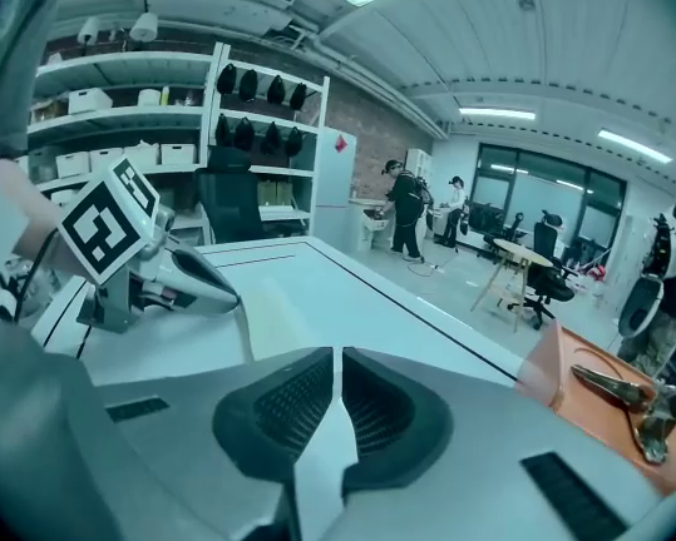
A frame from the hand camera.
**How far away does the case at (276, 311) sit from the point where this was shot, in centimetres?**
Maybe 20.7 centimetres.

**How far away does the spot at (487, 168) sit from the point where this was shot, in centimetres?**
Maybe 329.1 centimetres.

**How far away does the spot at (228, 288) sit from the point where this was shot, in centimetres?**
Maybe 21.3 centimetres.

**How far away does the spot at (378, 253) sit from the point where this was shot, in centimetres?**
Maybe 285.5 centimetres.

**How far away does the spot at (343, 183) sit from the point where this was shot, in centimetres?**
Maybe 203.1 centimetres.

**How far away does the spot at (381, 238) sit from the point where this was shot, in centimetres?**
Maybe 312.1 centimetres.

